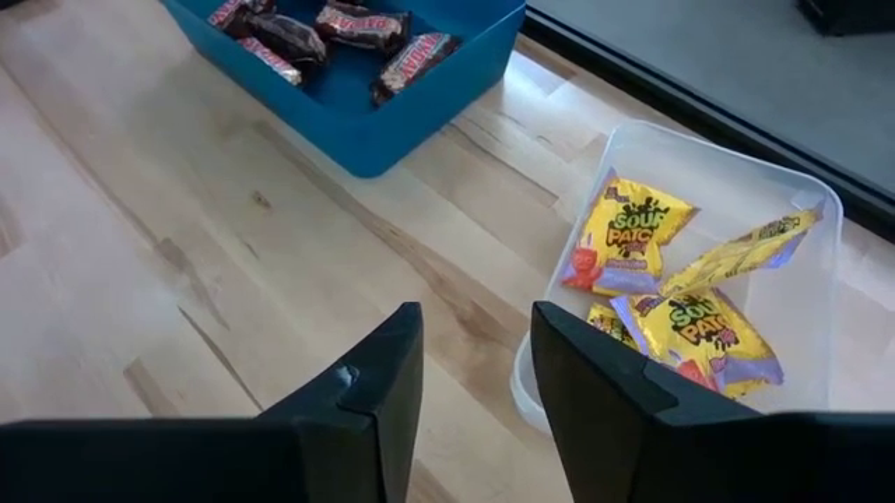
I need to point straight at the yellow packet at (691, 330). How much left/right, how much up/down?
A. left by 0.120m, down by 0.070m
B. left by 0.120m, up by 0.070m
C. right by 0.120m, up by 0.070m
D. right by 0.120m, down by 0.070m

D.

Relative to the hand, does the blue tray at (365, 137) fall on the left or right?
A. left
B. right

A.

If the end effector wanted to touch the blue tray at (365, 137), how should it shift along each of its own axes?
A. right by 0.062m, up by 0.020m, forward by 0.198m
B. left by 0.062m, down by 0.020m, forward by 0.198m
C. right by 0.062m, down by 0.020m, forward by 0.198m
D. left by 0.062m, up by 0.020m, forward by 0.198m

D.

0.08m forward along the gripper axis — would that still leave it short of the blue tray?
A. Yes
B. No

A.

